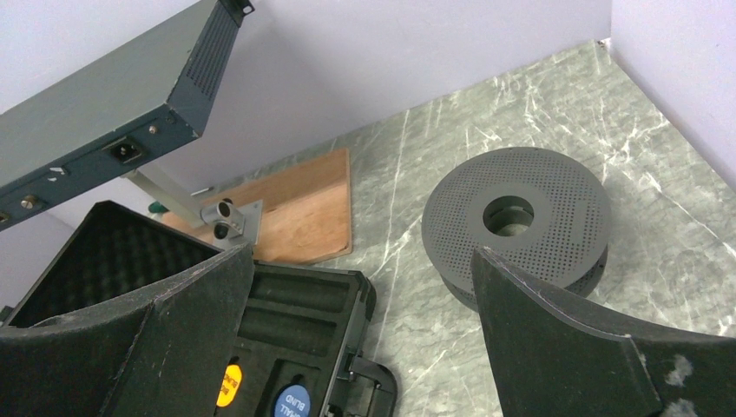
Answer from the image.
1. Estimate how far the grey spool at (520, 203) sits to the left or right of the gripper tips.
173 mm right
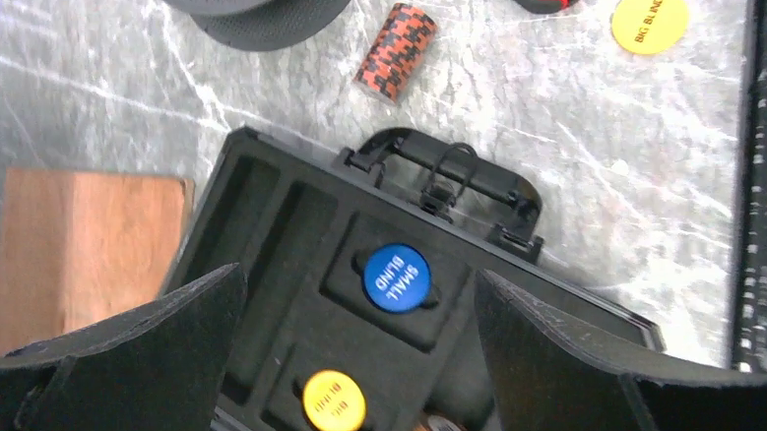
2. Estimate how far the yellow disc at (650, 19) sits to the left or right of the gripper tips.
203 mm right
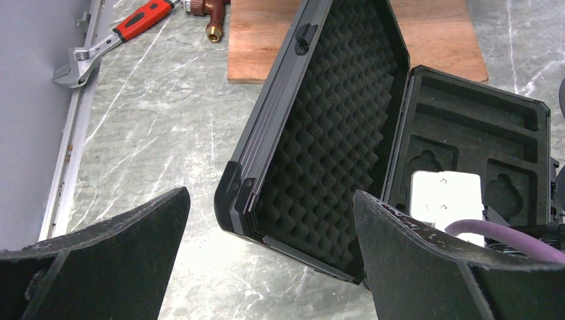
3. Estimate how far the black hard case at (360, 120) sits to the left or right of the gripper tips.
101 mm right
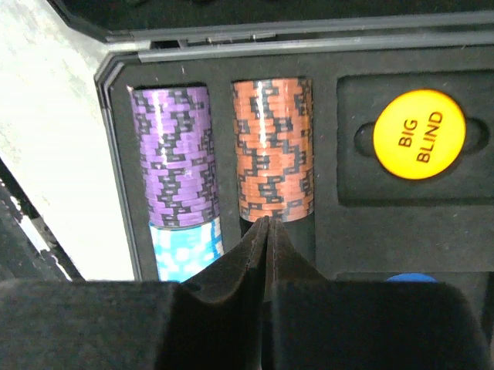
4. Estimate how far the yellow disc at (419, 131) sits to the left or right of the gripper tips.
80 mm right
